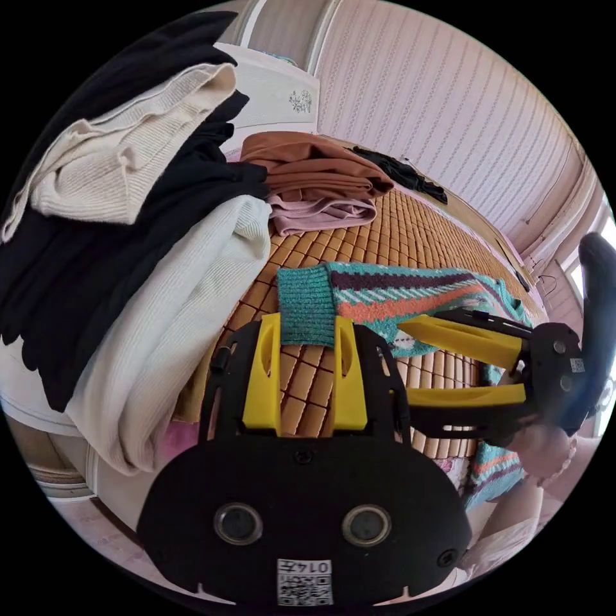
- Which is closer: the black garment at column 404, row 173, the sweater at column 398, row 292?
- The sweater
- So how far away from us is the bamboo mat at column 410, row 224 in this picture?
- 0.383 m
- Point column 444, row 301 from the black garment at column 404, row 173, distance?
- 0.740 m
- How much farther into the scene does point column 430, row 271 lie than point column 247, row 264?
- 0.149 m
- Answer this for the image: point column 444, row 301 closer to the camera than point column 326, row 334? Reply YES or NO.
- NO
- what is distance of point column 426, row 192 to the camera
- 0.643 m
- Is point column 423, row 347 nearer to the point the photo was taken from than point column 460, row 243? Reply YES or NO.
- YES
